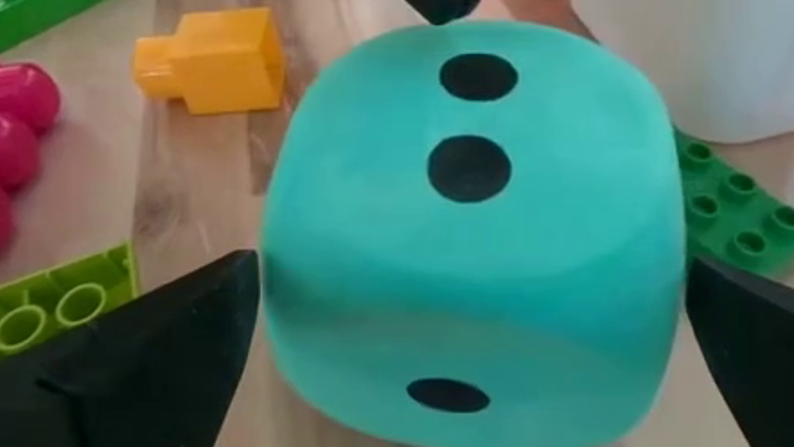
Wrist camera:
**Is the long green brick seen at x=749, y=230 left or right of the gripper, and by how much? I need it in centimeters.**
8.2 cm right

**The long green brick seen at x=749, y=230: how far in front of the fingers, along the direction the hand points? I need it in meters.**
approximately 0.053 m

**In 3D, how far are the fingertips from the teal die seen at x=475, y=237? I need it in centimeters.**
approximately 1.3 cm

